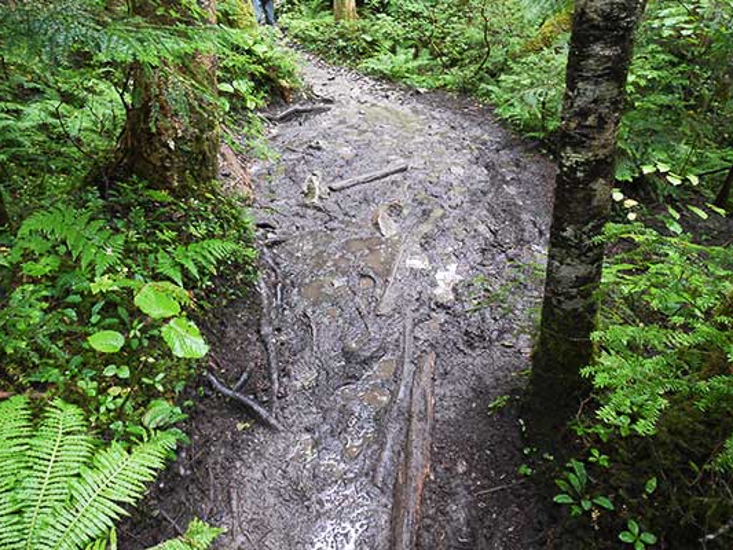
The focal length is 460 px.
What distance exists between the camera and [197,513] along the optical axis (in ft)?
10.1

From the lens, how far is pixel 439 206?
6791 mm

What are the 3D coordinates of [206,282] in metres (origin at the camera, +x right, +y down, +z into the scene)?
(-1.52, 0.07, 4.38)

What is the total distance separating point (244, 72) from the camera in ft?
29.3

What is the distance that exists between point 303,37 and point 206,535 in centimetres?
1614

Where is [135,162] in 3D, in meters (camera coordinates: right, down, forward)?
(-2.30, -1.12, 4.57)

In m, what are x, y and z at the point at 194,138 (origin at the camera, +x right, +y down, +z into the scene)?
(-1.80, -1.44, 4.81)

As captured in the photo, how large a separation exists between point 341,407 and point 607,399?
216cm

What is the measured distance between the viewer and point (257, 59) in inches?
384

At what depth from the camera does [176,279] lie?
3.49m

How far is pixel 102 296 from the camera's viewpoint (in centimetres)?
350

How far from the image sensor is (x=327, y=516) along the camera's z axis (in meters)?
3.40

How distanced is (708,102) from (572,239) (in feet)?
18.2

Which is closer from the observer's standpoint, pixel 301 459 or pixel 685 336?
pixel 685 336

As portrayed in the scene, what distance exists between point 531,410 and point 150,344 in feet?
9.80

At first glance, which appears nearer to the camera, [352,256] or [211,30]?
[211,30]

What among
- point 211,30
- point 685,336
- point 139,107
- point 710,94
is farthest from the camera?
point 710,94

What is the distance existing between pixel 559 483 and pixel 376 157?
20.2 ft

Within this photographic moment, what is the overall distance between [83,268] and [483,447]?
3.26 m

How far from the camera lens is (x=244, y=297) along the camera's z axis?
4.76m

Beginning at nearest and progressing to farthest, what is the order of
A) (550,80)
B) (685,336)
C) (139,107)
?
1. (685,336)
2. (139,107)
3. (550,80)

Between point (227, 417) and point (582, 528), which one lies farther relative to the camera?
point (227, 417)

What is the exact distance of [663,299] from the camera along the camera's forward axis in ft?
8.83
